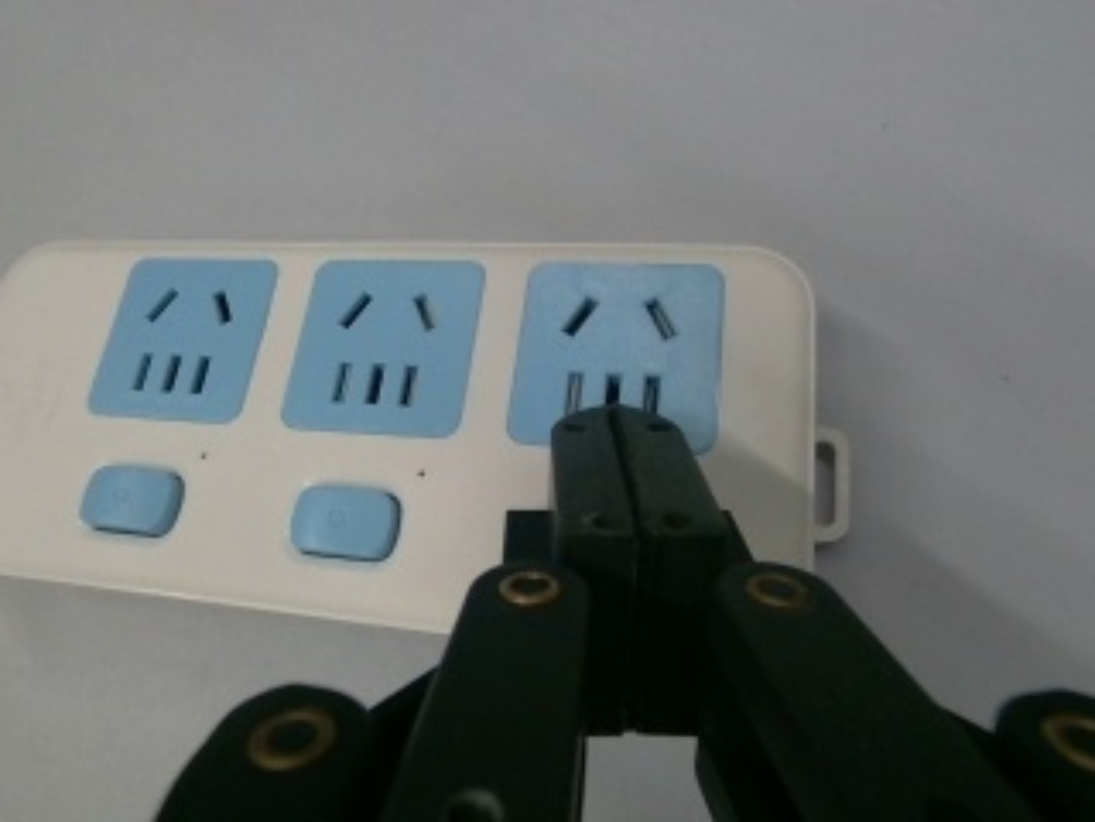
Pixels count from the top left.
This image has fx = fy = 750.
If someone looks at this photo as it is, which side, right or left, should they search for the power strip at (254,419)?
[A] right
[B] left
B
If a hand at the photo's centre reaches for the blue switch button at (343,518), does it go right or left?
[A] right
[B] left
B
